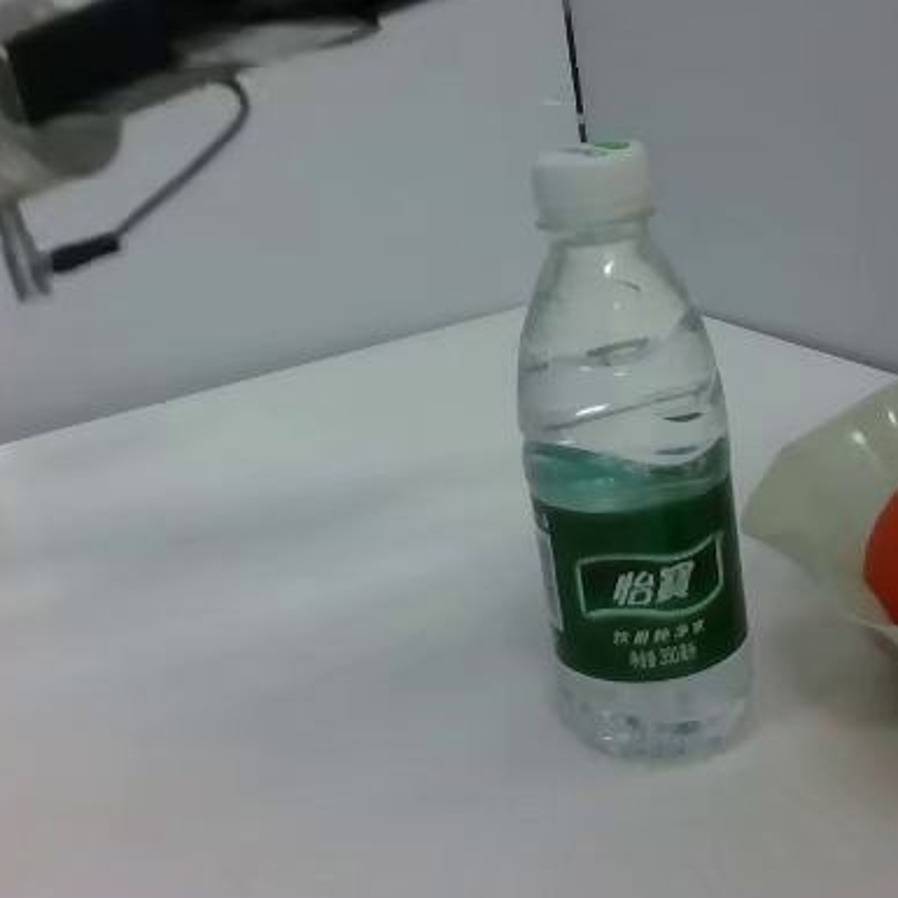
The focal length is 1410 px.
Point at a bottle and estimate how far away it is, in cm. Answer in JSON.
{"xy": [616, 383], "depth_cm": 38.5}
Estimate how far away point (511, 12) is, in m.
0.894
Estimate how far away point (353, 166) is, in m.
0.883
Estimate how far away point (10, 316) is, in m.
0.833
